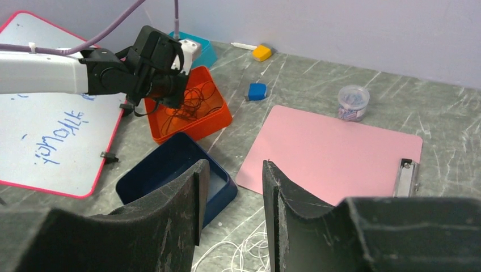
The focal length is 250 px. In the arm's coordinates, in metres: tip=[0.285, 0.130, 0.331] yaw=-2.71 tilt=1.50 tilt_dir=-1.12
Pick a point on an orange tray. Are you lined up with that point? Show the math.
Orange tray: at (201, 122)
Where the gripper would land, going straight down: (282, 259)
Gap right in the image ~ -0.154 m
Gap up in the image ~ 0.273 m
Image right, in the arm's axes = (cos(yaw), sin(yaw)) = (cos(-2.71), sin(-2.71)) = (-0.908, -0.418)
Image up, in the arm's axes = (-sin(yaw), cos(yaw)) = (0.418, -0.908)
Move = gap right * image right + gap up * image up = -0.154 * (-0.908, -0.418) + 0.273 * (0.418, -0.908) = (0.254, -0.184) m
Target = tip + move = (0.285, 0.130) + (0.254, -0.184) = (0.539, -0.054) m
Length of the move = sqrt(0.254**2 + (-0.184)**2) = 0.314 m
Lined up (within 0.02 m)? 0.314 >= 0.02, so no
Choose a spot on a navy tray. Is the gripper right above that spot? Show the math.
Navy tray: at (179, 152)
Where the gripper would land, going straight down: (282, 259)
Gap right in the image ~ -0.216 m
Gap up in the image ~ 0.226 m
Image right, in the arm's axes = (cos(yaw), sin(yaw)) = (cos(-2.71), sin(-2.71)) = (-0.908, -0.418)
Image up, in the arm's axes = (-sin(yaw), cos(yaw)) = (0.418, -0.908)
Move = gap right * image right + gap up * image up = -0.216 * (-0.908, -0.418) + 0.226 * (0.418, -0.908) = (0.291, -0.115) m
Target = tip + move = (0.285, 0.130) + (0.291, -0.115) = (0.576, 0.015) m
Length of the move = sqrt(0.291**2 + (-0.115)**2) = 0.313 m
Lined up (within 0.02 m)? 0.313 >= 0.02, so no
